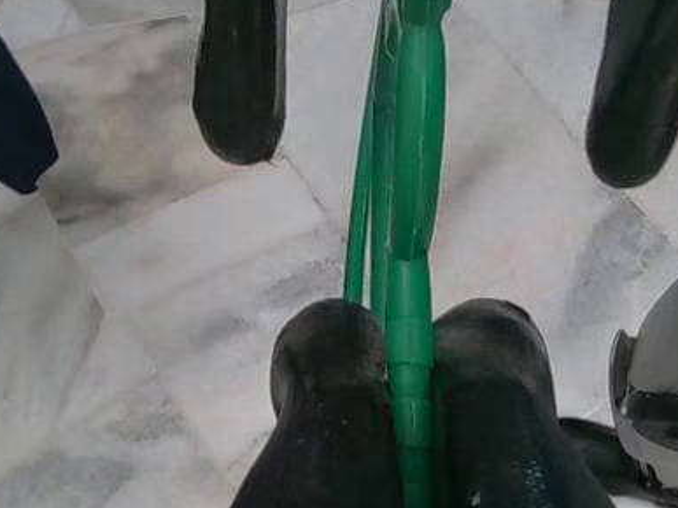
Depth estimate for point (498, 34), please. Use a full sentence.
The distance from the camera to point (498, 34) is 95.9 centimeters.
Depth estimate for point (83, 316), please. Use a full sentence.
The distance from the camera to point (83, 316) is 87.4 centimeters.
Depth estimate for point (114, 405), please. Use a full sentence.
The distance from the camera to point (114, 405) is 82.5 centimeters.
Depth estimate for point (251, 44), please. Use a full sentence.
The distance from the camera to point (251, 44) is 9.7 centimeters.
